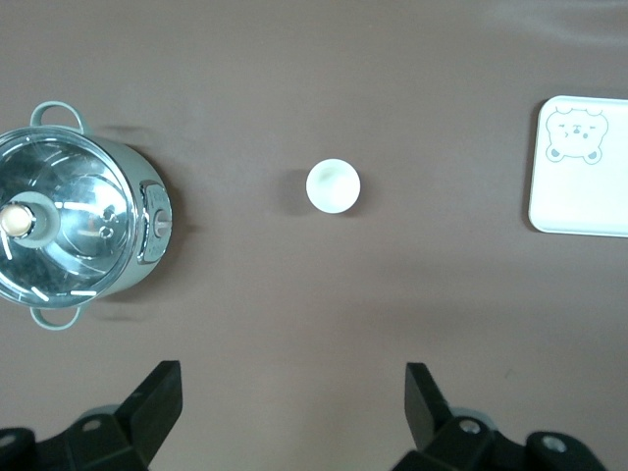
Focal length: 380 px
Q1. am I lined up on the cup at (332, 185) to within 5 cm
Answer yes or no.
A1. no

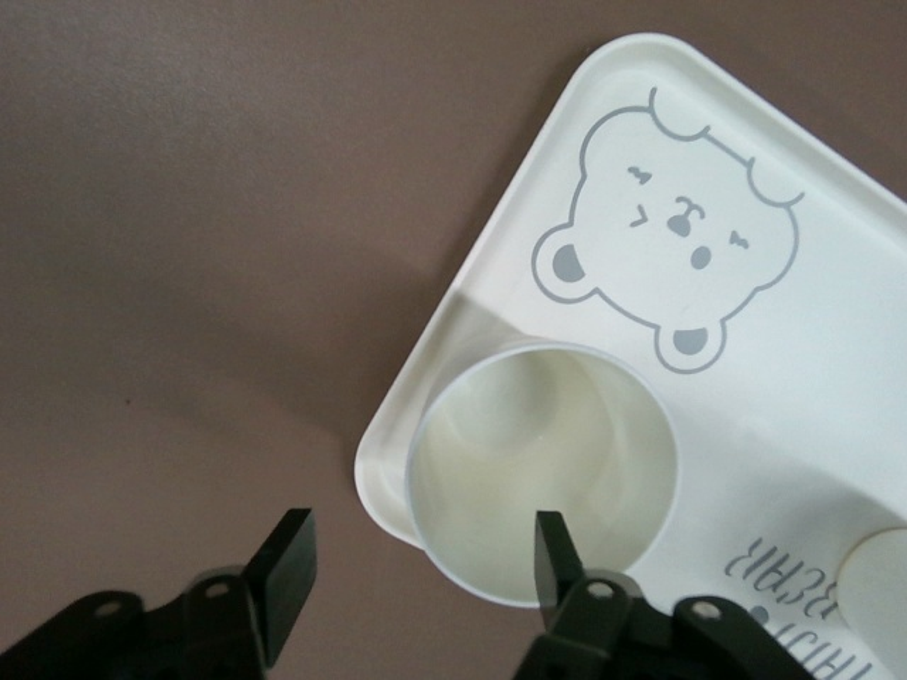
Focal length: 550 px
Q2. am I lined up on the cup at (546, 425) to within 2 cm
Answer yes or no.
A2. no

